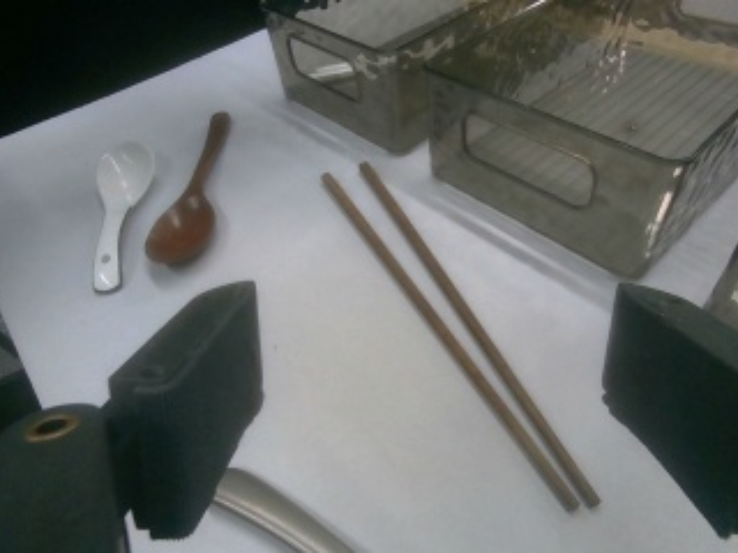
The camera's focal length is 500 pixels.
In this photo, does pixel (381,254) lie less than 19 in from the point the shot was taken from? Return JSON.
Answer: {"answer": true}
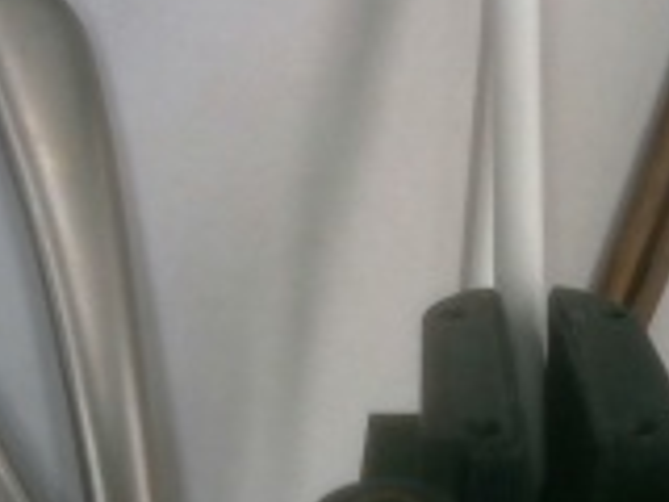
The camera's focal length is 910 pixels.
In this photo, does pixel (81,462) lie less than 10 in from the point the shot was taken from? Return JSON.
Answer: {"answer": true}
